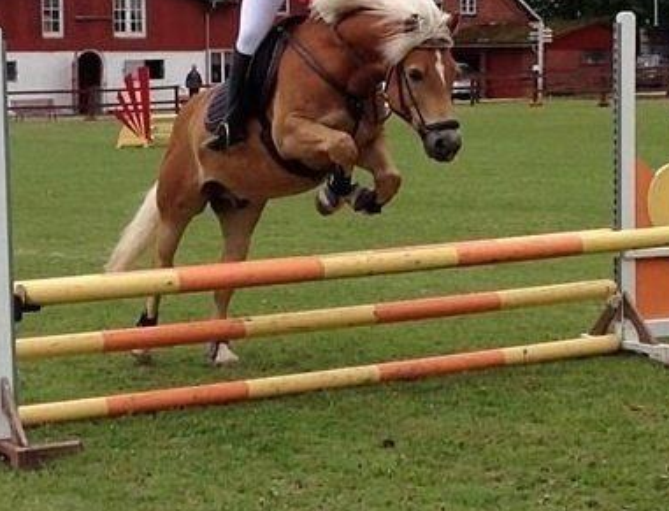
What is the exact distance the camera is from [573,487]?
5.84 meters

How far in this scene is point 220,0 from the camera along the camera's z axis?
59804 mm

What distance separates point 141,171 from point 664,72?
121 ft

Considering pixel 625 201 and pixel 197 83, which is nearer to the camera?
pixel 625 201

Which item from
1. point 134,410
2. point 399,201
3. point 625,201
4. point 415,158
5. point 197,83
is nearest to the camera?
point 134,410

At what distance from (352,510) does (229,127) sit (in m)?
2.89

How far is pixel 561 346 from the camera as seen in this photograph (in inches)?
322

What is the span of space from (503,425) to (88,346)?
181cm

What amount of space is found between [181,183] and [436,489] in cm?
320

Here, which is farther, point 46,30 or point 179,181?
point 46,30

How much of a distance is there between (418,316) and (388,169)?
0.73 meters

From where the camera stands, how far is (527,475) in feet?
19.8

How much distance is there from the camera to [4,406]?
6.39 metres

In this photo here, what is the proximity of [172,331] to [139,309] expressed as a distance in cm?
392

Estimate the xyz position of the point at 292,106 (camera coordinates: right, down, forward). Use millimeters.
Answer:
(-203, -721, 7577)

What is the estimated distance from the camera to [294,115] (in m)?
7.56

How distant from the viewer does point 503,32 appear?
2879 inches

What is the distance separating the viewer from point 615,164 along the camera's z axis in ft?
27.9

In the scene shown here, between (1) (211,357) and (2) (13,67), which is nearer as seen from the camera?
(1) (211,357)

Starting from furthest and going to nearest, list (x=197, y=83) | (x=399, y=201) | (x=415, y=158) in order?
(x=197, y=83)
(x=415, y=158)
(x=399, y=201)

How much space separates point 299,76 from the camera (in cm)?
758

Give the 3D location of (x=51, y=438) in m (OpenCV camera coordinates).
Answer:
(-1.21, 0.78, 6.70)

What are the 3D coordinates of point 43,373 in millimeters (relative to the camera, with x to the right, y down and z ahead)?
(-1561, 631, 8396)
